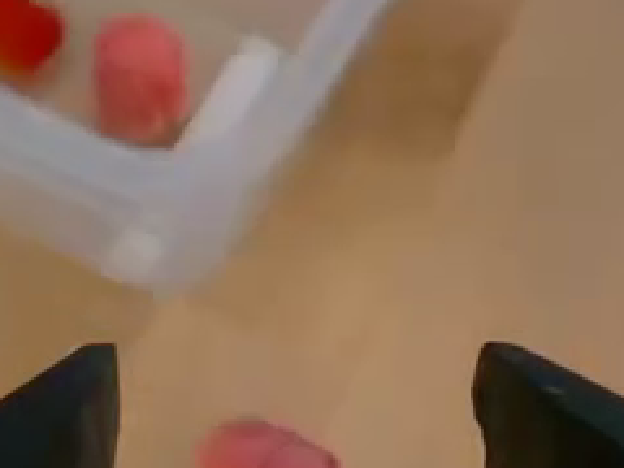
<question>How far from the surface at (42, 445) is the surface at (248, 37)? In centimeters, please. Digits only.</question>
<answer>18.5</answer>
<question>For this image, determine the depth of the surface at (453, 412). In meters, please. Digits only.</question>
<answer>0.202</answer>
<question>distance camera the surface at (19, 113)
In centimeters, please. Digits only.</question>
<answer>13.1</answer>
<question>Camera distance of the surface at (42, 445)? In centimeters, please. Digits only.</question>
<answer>7.6</answer>
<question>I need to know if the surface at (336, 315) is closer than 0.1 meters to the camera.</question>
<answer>No.</answer>
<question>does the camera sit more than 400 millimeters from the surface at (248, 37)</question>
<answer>No.</answer>
